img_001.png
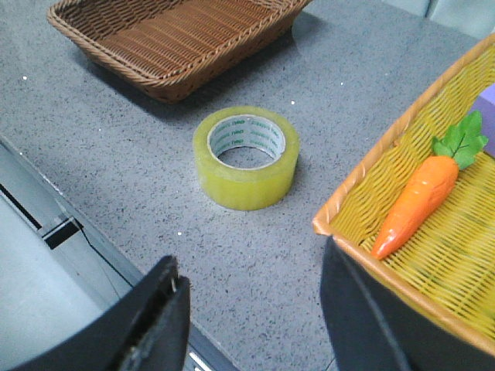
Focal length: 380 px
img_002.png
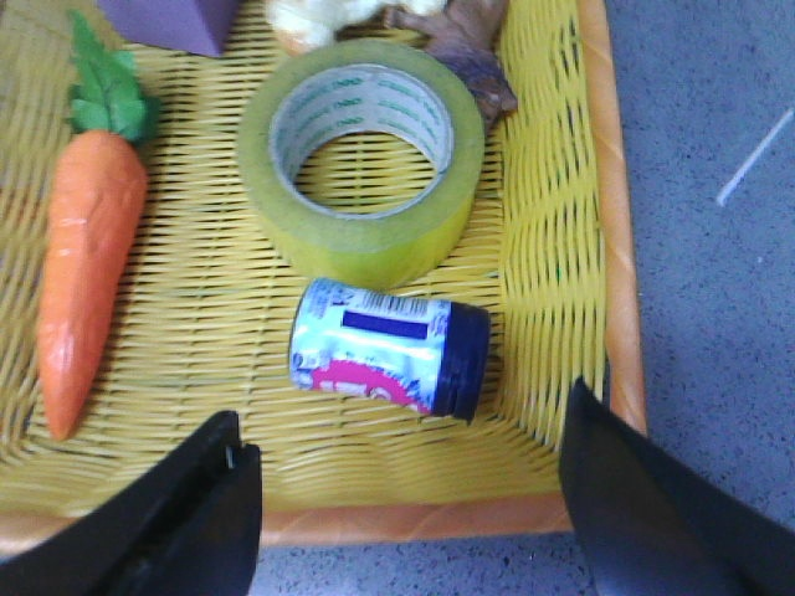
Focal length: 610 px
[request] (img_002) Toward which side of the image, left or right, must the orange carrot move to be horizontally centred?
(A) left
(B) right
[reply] (B)
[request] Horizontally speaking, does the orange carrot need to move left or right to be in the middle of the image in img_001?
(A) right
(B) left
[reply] (B)
